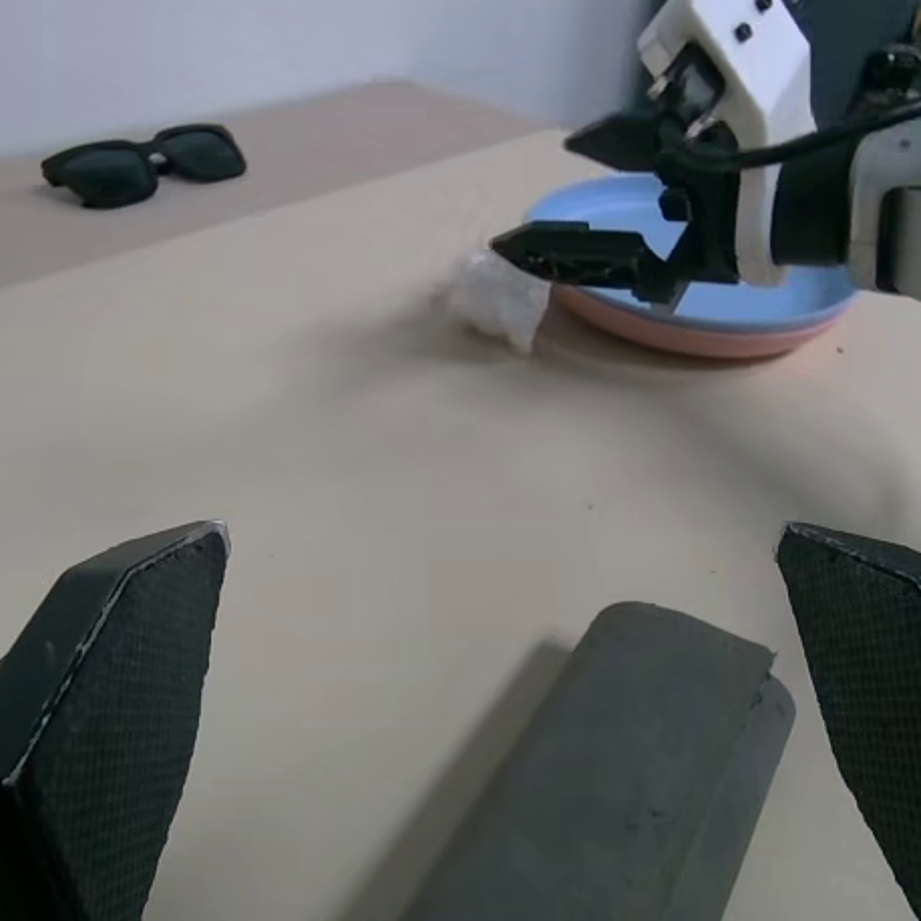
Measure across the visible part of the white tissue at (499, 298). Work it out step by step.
True span: about 5.0 cm
Endpoints: (455, 275), (540, 321)
Apparent span = sqrt((540 - 455)^2 + (321 - 275)^2) = 97 px
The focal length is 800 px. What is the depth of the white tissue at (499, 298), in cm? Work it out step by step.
Depth = focal length * true span / apparent span = 800 * 5.0 / 97 = 41.2 cm
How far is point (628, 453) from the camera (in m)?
0.344
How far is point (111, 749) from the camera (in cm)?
6.9
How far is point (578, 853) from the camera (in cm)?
17.2
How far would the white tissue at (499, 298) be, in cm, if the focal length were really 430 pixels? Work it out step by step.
Depth = focal length * true span / apparent span = 430 * 5.0 / 97 = 22.2 cm
